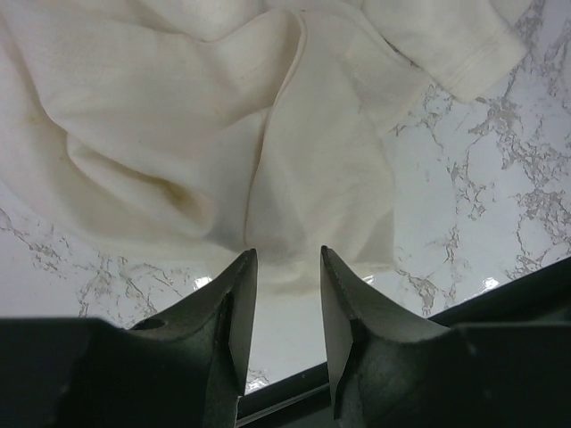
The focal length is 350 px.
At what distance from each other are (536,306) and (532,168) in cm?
10.4

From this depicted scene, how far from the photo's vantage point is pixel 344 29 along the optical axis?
188 mm

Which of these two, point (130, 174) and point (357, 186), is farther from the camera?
point (357, 186)

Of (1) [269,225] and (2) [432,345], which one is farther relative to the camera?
(1) [269,225]

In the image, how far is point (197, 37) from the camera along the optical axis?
0.180 metres

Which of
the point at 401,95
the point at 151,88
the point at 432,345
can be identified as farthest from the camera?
the point at 401,95

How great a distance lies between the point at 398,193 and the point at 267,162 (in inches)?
3.32

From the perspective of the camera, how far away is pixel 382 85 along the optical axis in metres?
0.199

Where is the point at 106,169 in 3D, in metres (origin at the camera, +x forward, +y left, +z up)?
(0.182, 0.096, 0.024)

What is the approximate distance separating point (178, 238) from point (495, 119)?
20.4cm

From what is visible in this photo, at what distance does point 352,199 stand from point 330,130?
42 millimetres

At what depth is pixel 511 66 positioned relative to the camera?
18.8 centimetres

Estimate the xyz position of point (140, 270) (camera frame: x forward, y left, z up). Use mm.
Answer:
(207, 89, -33)

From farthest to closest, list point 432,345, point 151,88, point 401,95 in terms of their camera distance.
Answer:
point 401,95 → point 151,88 → point 432,345

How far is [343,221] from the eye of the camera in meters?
0.209

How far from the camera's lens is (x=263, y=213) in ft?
0.655

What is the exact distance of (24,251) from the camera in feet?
0.642

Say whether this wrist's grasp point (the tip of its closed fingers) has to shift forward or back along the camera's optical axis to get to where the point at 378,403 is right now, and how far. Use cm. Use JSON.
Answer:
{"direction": "back", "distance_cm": 8.9}

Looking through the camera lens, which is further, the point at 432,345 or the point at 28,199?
the point at 28,199

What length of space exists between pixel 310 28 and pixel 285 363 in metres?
0.206

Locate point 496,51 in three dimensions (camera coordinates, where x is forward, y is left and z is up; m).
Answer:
(0.185, -0.110, 0.088)

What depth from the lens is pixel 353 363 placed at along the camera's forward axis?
0.233 feet

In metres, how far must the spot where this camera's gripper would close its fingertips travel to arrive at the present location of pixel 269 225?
0.055

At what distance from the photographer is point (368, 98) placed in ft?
0.655

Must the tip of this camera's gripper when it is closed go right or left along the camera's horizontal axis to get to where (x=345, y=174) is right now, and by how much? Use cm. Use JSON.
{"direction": "right", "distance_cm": 3.4}

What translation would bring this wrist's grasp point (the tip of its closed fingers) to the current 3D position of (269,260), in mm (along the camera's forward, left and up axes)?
(61, 11, -9)

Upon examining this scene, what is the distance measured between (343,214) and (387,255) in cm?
4.2
